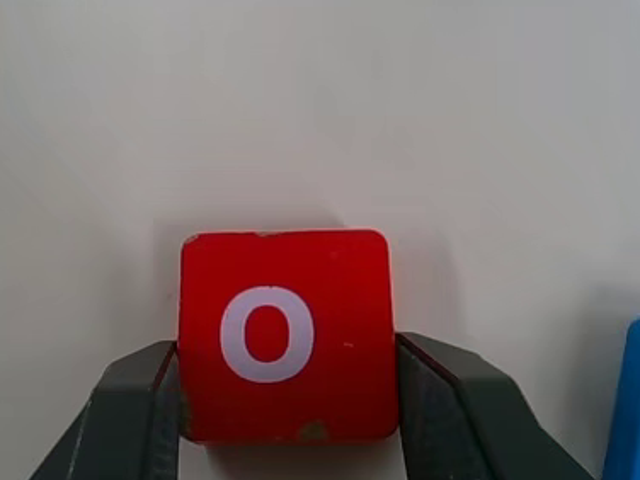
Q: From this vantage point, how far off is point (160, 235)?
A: 0.115 metres
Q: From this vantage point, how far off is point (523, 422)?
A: 0.070 metres
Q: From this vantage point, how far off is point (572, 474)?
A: 0.065 metres
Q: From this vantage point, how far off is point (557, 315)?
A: 0.113 metres
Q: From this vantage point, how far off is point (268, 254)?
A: 0.099 metres
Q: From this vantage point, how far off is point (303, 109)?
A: 0.121 metres
